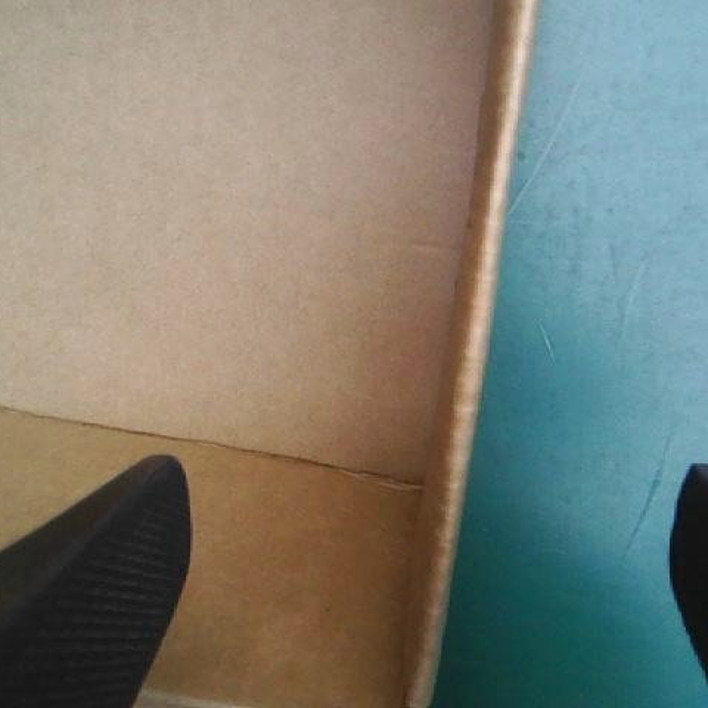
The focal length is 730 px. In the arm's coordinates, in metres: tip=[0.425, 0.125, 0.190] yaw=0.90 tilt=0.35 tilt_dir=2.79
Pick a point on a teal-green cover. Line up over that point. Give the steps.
Teal-green cover: pixel (699, 294)
Going straight down, the gripper lands at: (465, 415)
Gap right in the picture ≈ 0.068 m
Gap up in the picture ≈ 0.038 m
Picture right, in the arm's axes = (cos(yaw), sin(yaw)) = (cos(0.90), sin(0.90)) = (0.622, 0.783)
Picture up, in the arm's axes = (-sin(yaw), cos(yaw)) = (-0.783, 0.622)
Move = gap right * picture right + gap up * picture up = 0.068 * (0.622, 0.783) + 0.038 * (-0.783, 0.622) = (0.013, 0.077) m
Goal = tip + move = (0.425, 0.125) + (0.013, 0.077) = (0.438, 0.202) m
Distance to move = sqrt(0.013^2 + 0.077^2) = 0.078 m
Already lined up (within 0.02 m)? 0.078 >= 0.02, so no
